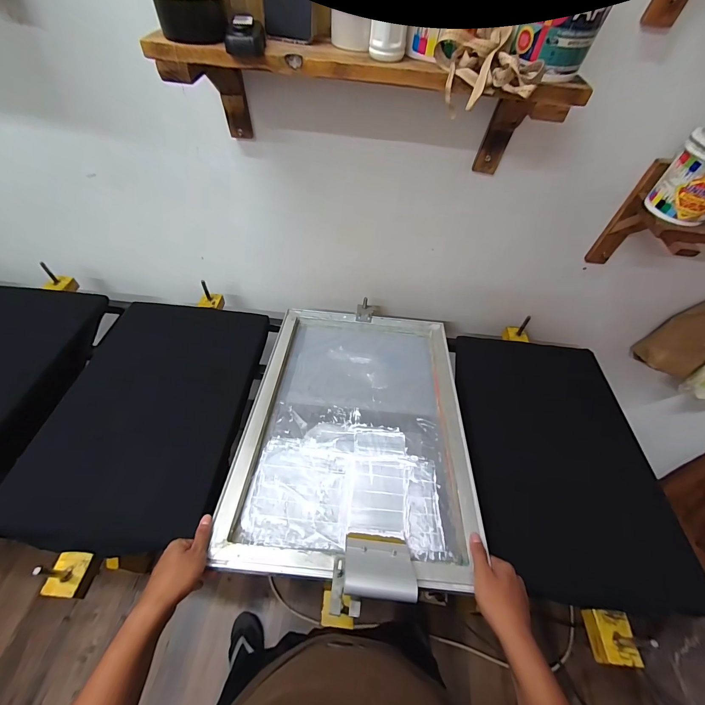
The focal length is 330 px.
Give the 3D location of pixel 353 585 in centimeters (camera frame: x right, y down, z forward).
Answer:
(0.1, 32.4, 45.9)

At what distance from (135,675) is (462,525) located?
49.7 cm

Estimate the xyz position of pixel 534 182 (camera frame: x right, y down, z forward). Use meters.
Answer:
(0.459, -0.429, 0.834)

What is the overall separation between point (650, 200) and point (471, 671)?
4.977 feet

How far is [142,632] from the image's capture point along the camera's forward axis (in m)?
0.398

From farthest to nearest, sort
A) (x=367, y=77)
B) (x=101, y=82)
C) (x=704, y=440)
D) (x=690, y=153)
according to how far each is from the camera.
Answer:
1. (x=704, y=440)
2. (x=101, y=82)
3. (x=690, y=153)
4. (x=367, y=77)

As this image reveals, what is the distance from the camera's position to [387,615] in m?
1.199

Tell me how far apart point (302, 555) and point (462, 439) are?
380 mm

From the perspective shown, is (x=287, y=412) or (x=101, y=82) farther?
(x=101, y=82)

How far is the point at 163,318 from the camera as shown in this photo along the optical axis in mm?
952

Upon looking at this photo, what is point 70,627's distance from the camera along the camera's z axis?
1.130 metres

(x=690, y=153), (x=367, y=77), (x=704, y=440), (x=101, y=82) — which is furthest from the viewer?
(x=704, y=440)

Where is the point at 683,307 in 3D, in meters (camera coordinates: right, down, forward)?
(0.969, -0.131, 0.965)

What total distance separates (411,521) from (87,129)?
1.290 m

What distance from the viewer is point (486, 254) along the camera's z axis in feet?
3.388

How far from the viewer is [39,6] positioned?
0.691 meters

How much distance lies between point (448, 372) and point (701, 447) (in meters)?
0.944

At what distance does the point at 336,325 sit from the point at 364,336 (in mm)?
93

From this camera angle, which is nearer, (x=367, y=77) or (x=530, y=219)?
(x=367, y=77)

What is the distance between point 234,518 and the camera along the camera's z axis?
56.7 centimetres

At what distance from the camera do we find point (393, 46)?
0.467m

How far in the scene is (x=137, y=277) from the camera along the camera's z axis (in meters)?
1.215
